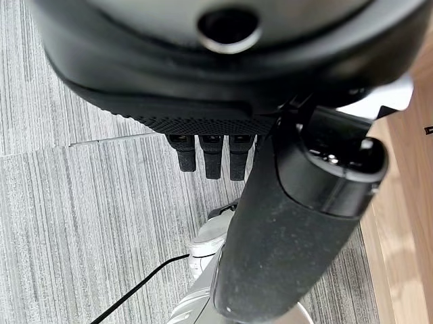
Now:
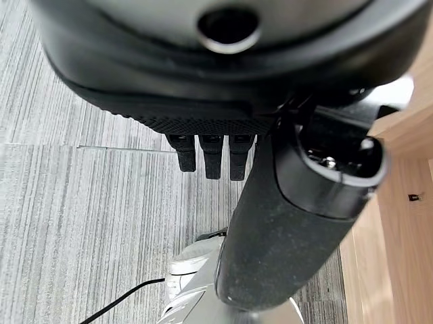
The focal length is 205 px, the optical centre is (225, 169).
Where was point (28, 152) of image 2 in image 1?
[24, 161]
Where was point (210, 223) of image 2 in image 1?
[219, 197]
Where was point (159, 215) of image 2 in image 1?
[167, 199]
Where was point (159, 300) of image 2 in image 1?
[185, 276]
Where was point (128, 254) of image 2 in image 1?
[146, 240]
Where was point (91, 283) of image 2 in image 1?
[120, 272]
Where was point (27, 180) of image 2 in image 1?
[32, 189]
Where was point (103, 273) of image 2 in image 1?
[128, 261]
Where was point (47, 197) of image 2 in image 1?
[56, 201]
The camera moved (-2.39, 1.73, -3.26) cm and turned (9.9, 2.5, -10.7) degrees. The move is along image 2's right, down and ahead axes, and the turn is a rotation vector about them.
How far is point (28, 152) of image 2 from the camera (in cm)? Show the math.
In image 1: (24, 161)
Lens distortion: small
Without the rotation = (24, 161) rotated by (-9.9, -2.5, 10.7) degrees = (9, 157)
Parallax in x = 9 − 28 = -19 px
Pixels from centre = 9 − 225 = -216 px
Depth = (focal length × move right − pixels from centre × move ahead) ÷ parallax = (205 × (-2.39) − (-216) × (-3.26)) ÷ (-19) = (-489.95 − 704.16) ÷ (-19) = -1194.11 ÷ (-19) = 62.8 cm
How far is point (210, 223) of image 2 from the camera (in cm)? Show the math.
In image 1: (219, 197)
Lens distortion: small
Without the rotation = (219, 197) rotated by (-9.9, -2.5, 10.7) degrees = (201, 232)
Parallax in x = 201 − 210 = -9 px, too small to triangulate
Depth ≈ 64.2 cm
